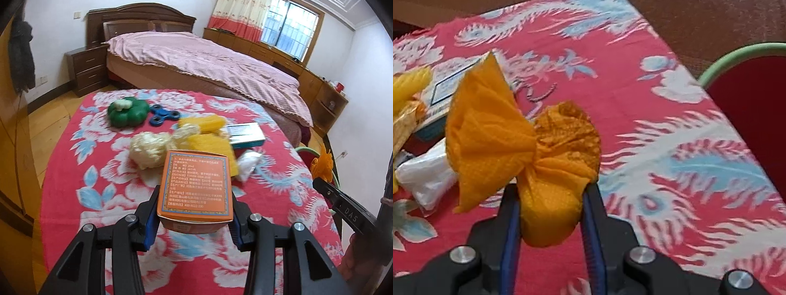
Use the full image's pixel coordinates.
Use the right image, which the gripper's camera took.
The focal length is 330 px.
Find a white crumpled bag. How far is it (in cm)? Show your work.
Location: (427, 175)
Opposite edges: (418, 156), (442, 196)
Size in the image = √((442 − 418)² + (196 − 156)²) = 47 px
True size ≈ 3.1 cm
Depth = focal length × true size / size in the image = 330 × 3.1 / 47 = 21.8 cm
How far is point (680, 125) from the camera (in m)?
0.227
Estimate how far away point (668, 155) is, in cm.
21.0
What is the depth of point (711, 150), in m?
0.205
